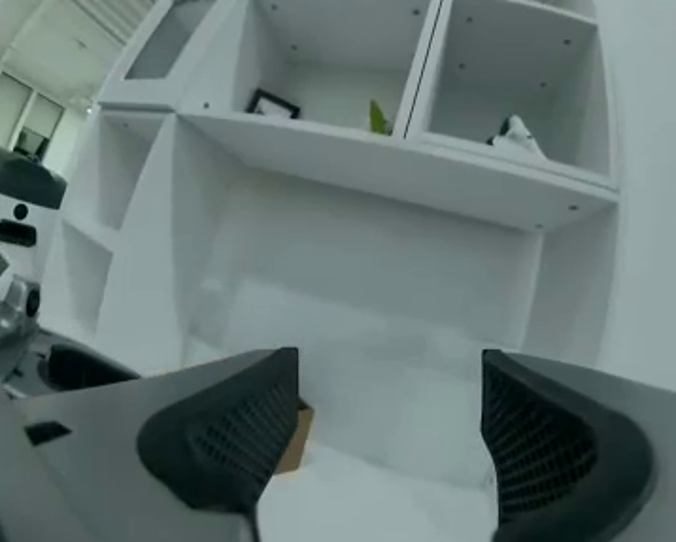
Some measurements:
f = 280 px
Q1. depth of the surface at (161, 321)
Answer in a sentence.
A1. The photo places the surface at (161, 321) at a depth of 56.5 cm.

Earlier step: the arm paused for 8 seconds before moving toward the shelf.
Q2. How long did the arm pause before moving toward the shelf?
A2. It paused for 8 seconds.

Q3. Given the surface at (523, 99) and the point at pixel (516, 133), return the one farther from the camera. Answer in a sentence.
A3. Given the surface at (523, 99) and the point at pixel (516, 133), the farther one from the lens is the surface at (523, 99).

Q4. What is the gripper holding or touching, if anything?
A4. The gripper doesn't appear to be holding anything, as its fingers are open with an empty gap between them.

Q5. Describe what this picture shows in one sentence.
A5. A gripper with two dark, ridged fingertips is open in front of a white shelving unit that holds a few small items, with a brown object partly hidden behind the left finger.

